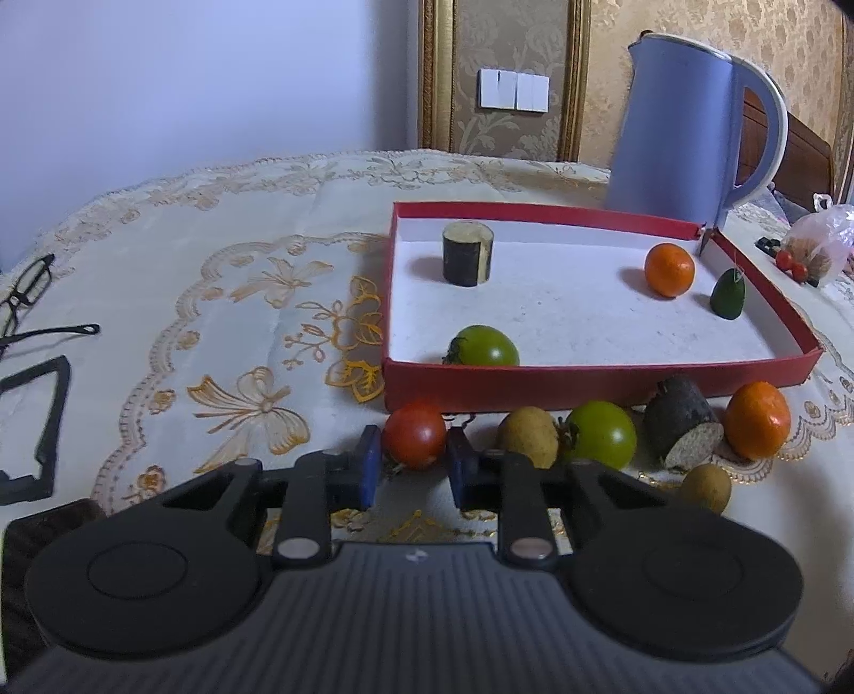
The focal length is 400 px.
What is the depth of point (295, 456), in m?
0.166
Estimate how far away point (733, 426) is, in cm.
15.9
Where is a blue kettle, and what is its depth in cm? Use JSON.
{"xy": [674, 165], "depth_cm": 31.9}
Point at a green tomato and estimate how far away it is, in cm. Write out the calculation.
Location: (479, 345)
Opposite edges: (449, 345), (514, 345)
Apparent size = 514 - 449 = 65 px
Physical size ≈ 3.1 cm
Distance from the camera = focal length × physical size / apparent size = 400 × 3.1 / 65 = 19.1 cm
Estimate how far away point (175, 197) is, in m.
0.445
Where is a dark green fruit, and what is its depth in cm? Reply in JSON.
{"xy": [727, 294], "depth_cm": 24.4}
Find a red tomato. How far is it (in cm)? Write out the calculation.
Location: (413, 434)
Opposite edges: (404, 465), (425, 402)
Apparent size = √((425 - 404)² + (465 - 402)²) = 66 px
Physical size ≈ 2.5 cm
Distance from the camera = focal length × physical size / apparent size = 400 × 2.5 / 66 = 15.2 cm
